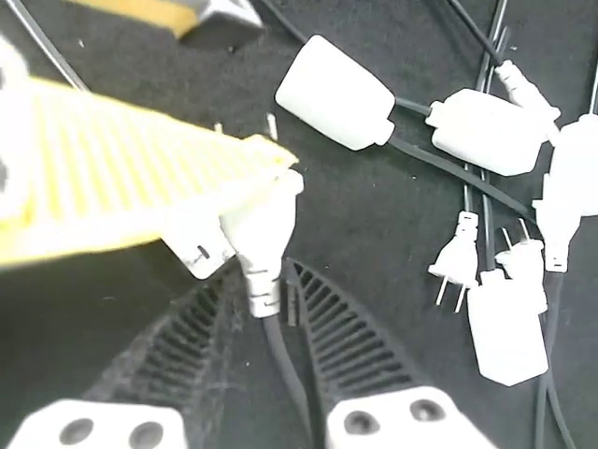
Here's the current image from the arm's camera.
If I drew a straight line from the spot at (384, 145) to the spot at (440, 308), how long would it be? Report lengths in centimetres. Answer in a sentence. Between the spot at (384, 145) and the spot at (440, 308), the distance is 9.1 centimetres.
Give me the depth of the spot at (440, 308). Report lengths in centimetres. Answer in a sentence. From the viewpoint of this photo, the spot at (440, 308) is 22.5 centimetres away.
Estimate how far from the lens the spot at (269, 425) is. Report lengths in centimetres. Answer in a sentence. The camera sees the spot at (269, 425) at a depth of 19.8 centimetres.
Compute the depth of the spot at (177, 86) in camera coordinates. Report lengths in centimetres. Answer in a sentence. From the lens, the spot at (177, 86) is about 18.9 centimetres away.
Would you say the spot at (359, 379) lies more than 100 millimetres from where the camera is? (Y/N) N
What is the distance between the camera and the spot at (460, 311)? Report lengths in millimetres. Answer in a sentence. The distance between the lens and the spot at (460, 311) is 228 millimetres.
